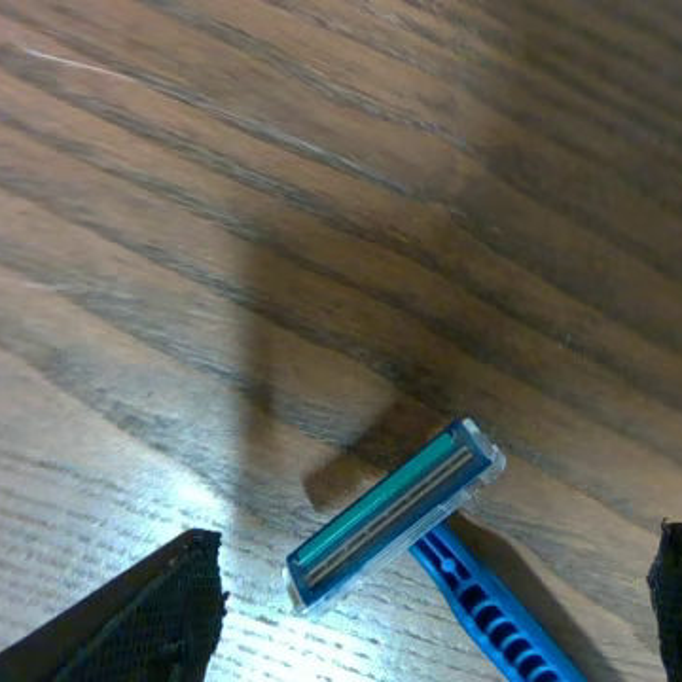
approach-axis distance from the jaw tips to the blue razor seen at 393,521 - 1.0 centimeters
